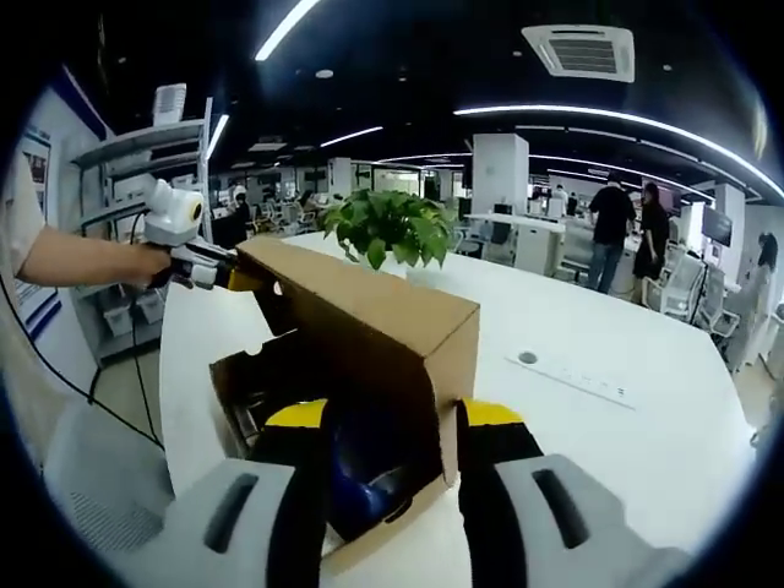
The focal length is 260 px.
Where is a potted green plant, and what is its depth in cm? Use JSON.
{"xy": [376, 223], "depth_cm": 63.4}
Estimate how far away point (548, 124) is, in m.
3.48
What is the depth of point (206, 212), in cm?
158.8
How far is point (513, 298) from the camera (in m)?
0.71
